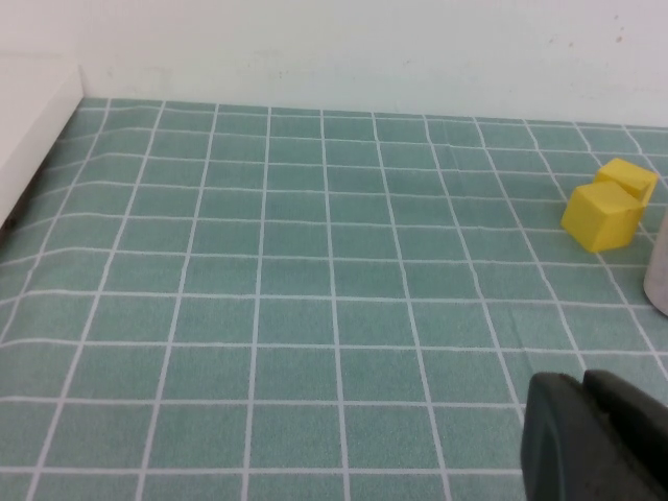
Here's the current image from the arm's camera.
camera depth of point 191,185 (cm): 49.1
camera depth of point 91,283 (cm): 39.6
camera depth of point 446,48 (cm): 58.1
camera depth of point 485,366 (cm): 36.7
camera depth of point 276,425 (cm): 32.5
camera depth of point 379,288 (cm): 41.3
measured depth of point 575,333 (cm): 39.4
